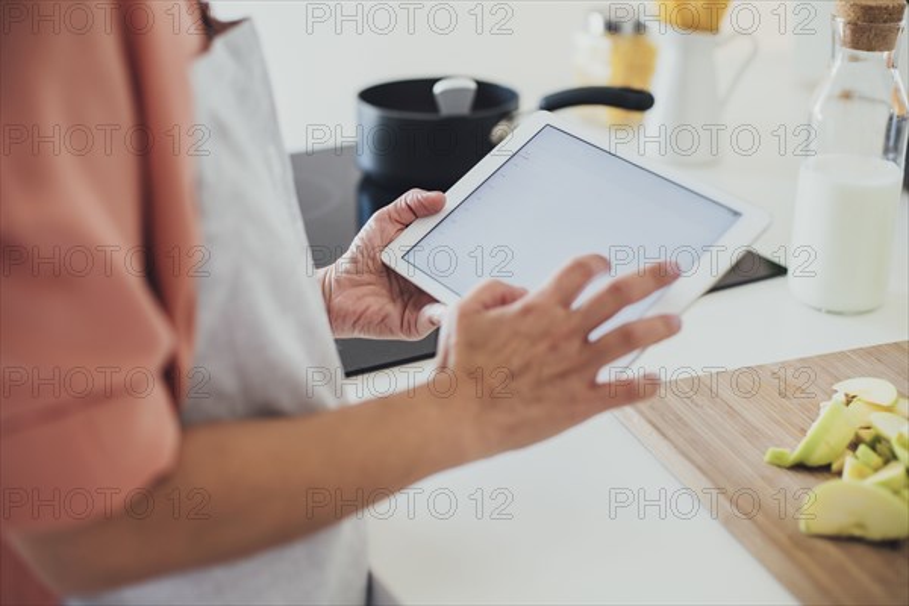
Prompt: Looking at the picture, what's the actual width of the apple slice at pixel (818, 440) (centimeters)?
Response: around 2.5 centimeters

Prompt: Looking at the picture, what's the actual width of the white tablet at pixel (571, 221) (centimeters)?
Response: around 14.0 centimeters

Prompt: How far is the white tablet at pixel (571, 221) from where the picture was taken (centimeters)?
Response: around 108.1 centimeters

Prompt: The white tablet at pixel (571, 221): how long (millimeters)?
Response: around 237 millimeters

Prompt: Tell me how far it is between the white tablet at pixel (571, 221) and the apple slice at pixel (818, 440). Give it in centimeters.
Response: around 21.0 centimeters

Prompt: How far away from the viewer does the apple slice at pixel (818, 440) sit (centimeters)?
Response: around 102.8 centimeters

